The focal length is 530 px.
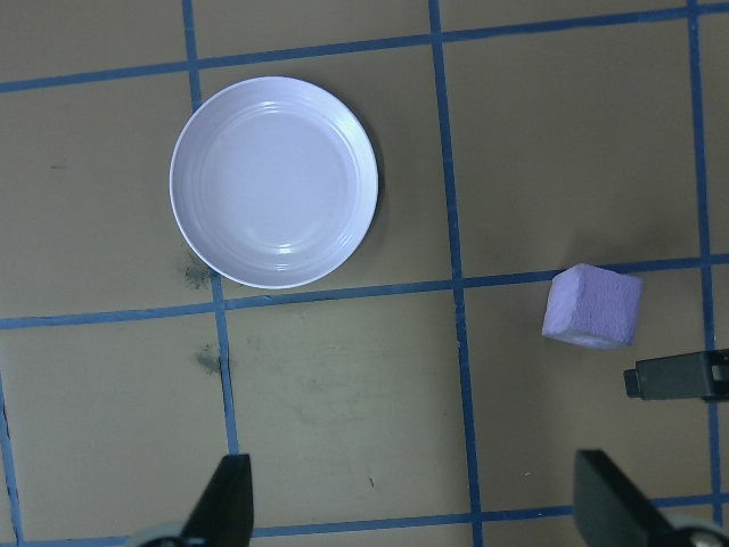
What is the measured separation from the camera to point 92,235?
53.2 cm

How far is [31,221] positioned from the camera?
0.534 meters

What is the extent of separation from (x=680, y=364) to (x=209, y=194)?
16.70 inches

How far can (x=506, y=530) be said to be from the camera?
531mm

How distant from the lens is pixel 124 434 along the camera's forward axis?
542mm

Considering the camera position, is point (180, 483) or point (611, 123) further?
point (180, 483)

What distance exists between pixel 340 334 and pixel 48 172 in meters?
0.337

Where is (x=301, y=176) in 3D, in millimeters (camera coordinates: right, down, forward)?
(-68, -93, 518)

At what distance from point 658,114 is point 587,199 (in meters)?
0.105

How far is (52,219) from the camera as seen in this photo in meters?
0.533

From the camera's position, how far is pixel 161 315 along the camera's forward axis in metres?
0.534

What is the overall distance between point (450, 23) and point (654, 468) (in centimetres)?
48.2

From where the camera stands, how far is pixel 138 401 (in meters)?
0.540

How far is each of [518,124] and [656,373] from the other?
0.261 meters

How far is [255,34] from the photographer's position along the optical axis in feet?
1.688

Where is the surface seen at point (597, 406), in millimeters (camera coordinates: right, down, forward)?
(224, 135, 521)

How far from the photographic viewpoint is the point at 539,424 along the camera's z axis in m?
0.524

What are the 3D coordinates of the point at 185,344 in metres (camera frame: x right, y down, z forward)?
(-0.188, 0.075, 0.534)

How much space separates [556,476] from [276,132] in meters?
0.440
